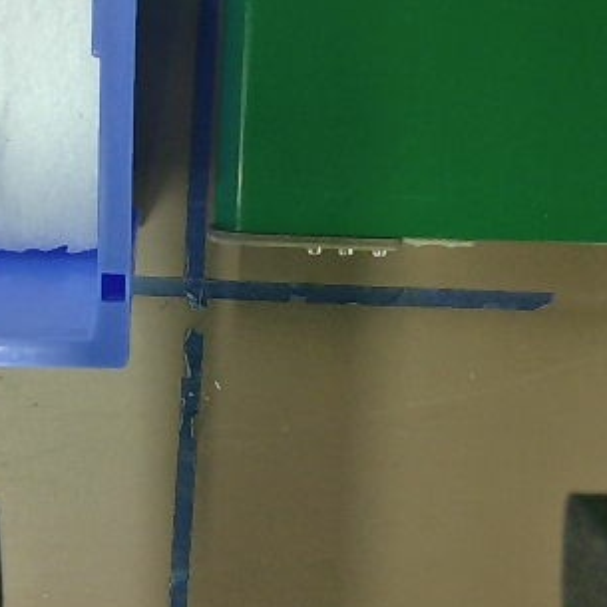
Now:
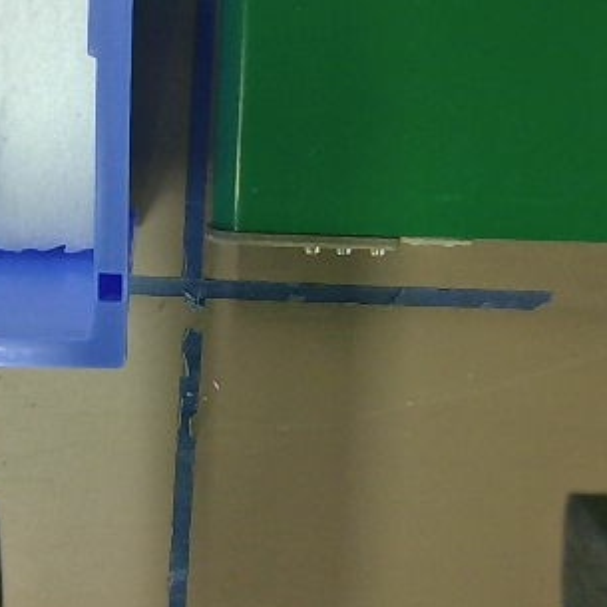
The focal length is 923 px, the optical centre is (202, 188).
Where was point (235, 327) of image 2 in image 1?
[237, 327]
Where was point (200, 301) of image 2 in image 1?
[201, 301]
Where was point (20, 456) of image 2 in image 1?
[22, 456]
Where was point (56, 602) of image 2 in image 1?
[58, 602]
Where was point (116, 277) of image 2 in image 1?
[119, 277]
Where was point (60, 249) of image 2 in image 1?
[63, 249]
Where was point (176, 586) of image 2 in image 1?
[177, 587]
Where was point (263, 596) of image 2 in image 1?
[264, 596]
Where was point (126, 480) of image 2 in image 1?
[127, 480]
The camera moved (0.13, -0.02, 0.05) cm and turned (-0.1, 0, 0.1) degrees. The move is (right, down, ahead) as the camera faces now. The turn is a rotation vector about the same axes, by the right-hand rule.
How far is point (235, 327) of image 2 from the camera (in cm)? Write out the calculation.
Match in image 1: (237, 327)
Lens distortion: small
With the camera's turn undone = (237, 327) rotated by (0.1, 0, -0.1) degrees = (237, 325)
Shift in x = 237 − 235 = 2 px, too small to triangulate
Depth ≈ 47.0 cm
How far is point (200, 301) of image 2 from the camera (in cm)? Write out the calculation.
Match in image 1: (201, 301)
Lens distortion: small
With the camera's turn undone = (201, 301) rotated by (0.1, 0, -0.1) degrees = (201, 299)
Shift in y = 299 − 301 = -2 px, too small to triangulate
Depth ≈ 46.7 cm
